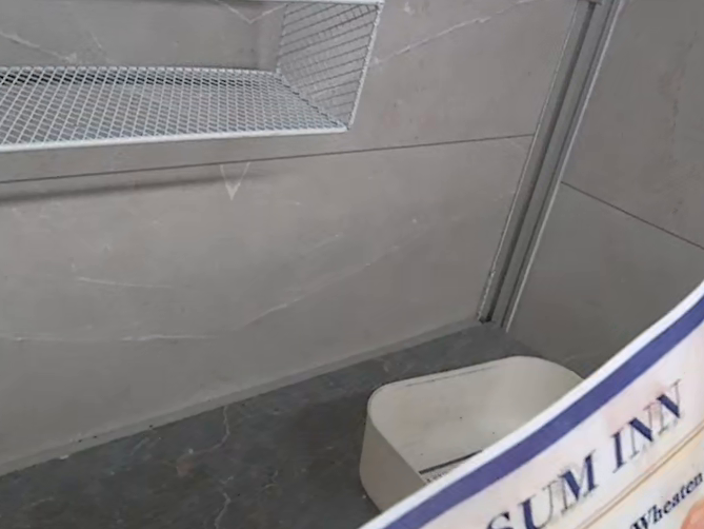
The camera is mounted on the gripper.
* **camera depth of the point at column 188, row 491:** 22.6 in
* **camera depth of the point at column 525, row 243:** 37.8 in
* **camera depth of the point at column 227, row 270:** 26.0 in
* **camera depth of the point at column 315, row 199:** 27.6 in
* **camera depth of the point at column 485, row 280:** 38.2 in
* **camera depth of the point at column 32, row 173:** 19.9 in
